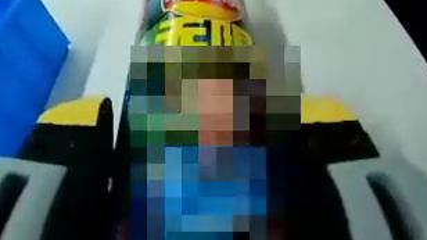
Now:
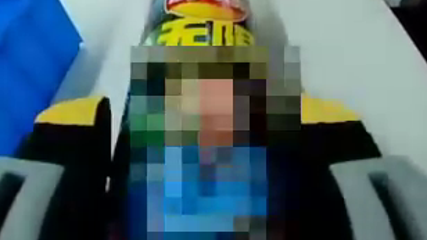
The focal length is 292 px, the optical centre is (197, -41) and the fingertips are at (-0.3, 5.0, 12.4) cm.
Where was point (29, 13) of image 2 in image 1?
[17, 21]
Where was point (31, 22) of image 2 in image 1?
[19, 30]
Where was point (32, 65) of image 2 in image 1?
[24, 70]
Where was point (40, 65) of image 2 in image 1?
[32, 70]
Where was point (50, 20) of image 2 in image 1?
[37, 26]
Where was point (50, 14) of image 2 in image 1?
[37, 21]
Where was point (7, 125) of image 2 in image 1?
[4, 129]
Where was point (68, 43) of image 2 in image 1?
[57, 48]
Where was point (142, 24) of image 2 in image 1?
[136, 24]
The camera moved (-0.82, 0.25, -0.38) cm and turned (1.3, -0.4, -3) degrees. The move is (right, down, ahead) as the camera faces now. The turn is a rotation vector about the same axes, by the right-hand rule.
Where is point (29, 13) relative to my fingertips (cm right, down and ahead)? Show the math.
Match in image 1: (17, 21)
Lens distortion: too large to triangulate
Depth by eye: about 19.7 cm
Right of the camera: about -13.1 cm
Down from the camera: about 4.2 cm
Offset = (right, down, depth) - fingertips = (-13.1, 4.2, 19.7) - (-0.3, 5.0, 12.4) = (-12.8, -0.8, 7.3) cm
Would the fingertips close on that exact spot? no
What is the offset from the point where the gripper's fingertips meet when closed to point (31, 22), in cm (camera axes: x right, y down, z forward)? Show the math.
Match in image 1: (19, 30)
Lens distortion: too large to triangulate
Depth by eye: about 19.6 cm
Right of the camera: about -12.9 cm
Down from the camera: about 4.9 cm
Offset = (right, down, depth) - fingertips = (-12.9, 4.9, 19.6) - (-0.3, 5.0, 12.4) = (-12.6, -0.1, 7.2) cm
Would the fingertips close on that exact spot? no
